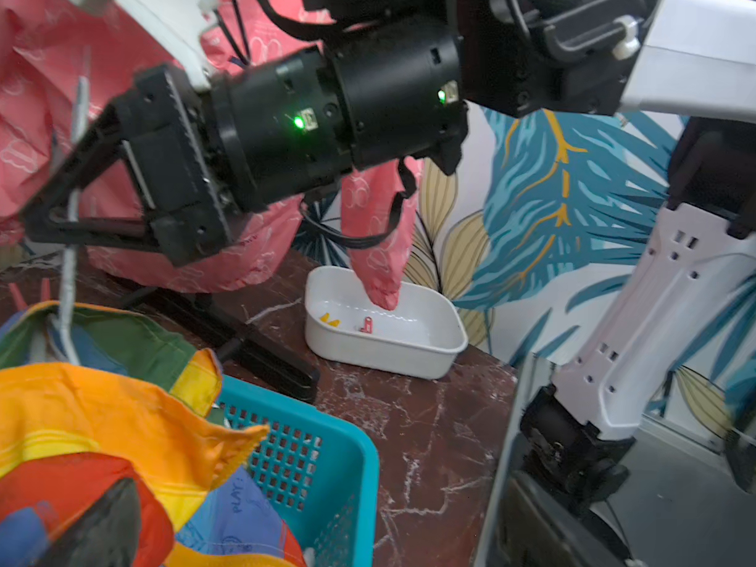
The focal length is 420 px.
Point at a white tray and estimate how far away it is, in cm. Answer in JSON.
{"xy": [413, 356], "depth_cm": 58.8}
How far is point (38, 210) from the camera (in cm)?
19.2
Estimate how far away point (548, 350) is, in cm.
72.7
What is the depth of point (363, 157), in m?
0.176
